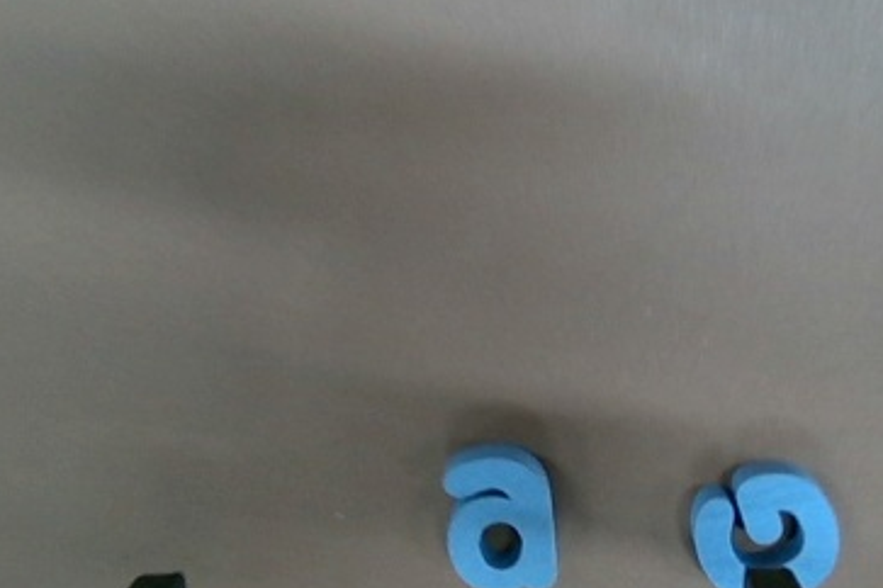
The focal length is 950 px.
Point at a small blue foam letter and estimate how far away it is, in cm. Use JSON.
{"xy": [504, 516], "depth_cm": 20.5}
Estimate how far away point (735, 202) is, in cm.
19.9
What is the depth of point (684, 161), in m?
0.20
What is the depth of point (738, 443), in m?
0.21
